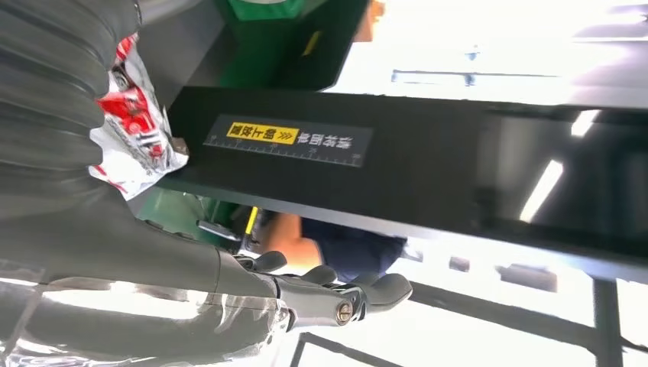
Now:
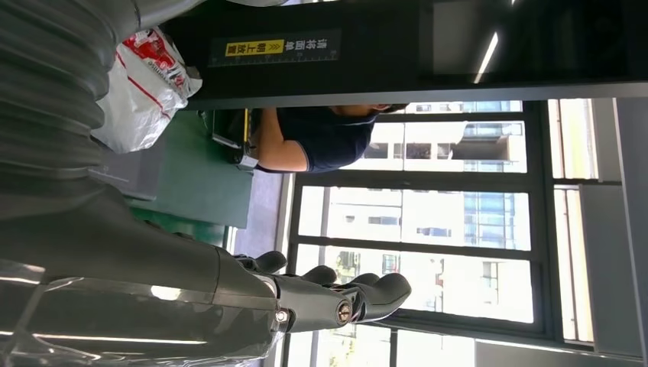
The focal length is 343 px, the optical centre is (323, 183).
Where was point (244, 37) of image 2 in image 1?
[255, 119]
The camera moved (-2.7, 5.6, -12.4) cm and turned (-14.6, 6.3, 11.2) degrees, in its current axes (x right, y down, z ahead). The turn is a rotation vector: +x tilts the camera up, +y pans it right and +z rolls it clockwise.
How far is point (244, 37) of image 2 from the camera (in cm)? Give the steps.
Match in image 1: (255, 119)
Lens distortion: small
With the camera's turn undone = (255, 119) rotated by (14.6, -6.3, -11.2) degrees = (186, 39)
Disparity in x = 186 - 244 = -58 px
Pixels from centre = 186 - 323 = -137 px
Depth = (focal length · move right - pixels from centre · move ahead) / disparity = (343 · (-2.7) - (-137) · (-12.4)) / (-58) = (-926.1 - 1698.8) / (-58) = -2624.9 / (-58) = 45.3 cm
